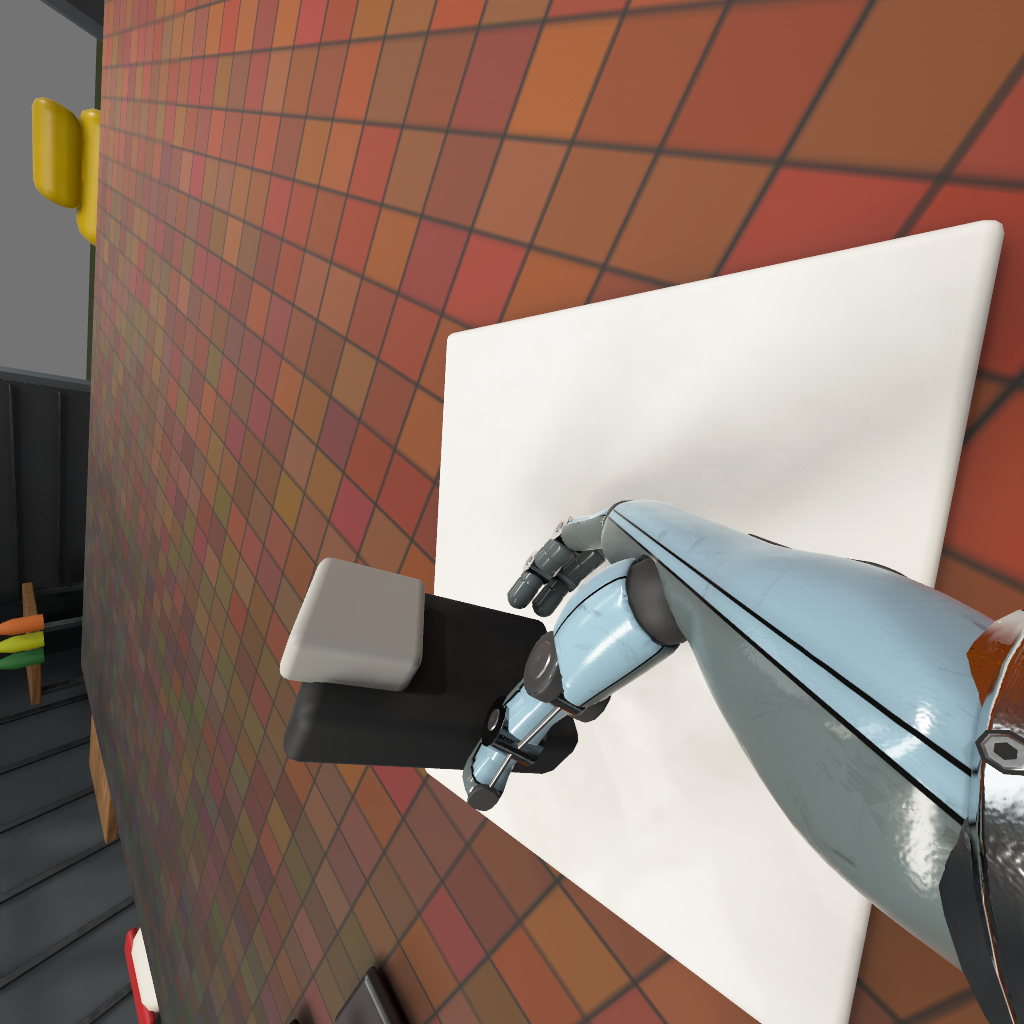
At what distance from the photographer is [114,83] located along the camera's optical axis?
1123mm

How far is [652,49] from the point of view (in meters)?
0.263

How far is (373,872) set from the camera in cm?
51.2

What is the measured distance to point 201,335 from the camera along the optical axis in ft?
2.618

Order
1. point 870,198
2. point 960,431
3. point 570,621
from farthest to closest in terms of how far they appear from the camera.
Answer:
point 870,198
point 960,431
point 570,621

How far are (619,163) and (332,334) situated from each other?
404 millimetres

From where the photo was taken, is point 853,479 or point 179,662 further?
point 179,662

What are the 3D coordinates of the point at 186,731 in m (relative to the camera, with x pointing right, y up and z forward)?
(-0.881, -0.594, 0.993)

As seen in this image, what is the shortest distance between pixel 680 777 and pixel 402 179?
63.4 centimetres

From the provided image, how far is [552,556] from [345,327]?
18.18 inches

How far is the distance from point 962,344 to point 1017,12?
0.515ft

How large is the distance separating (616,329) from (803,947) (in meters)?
0.411

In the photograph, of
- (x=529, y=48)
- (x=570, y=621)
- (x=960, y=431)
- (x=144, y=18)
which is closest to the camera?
(x=570, y=621)

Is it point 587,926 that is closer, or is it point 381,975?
point 587,926

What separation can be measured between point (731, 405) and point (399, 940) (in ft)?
2.423

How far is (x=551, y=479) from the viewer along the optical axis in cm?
30.5

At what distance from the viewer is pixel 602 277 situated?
0.291 m

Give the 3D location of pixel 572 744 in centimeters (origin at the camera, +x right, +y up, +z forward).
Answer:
(2.9, -11.2, 17.7)

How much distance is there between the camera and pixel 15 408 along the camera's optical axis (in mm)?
3144

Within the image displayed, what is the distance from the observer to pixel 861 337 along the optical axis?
0.640 ft

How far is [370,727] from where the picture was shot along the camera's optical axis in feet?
0.459

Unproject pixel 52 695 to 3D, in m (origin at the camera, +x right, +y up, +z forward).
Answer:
(-4.954, -1.978, 3.956)
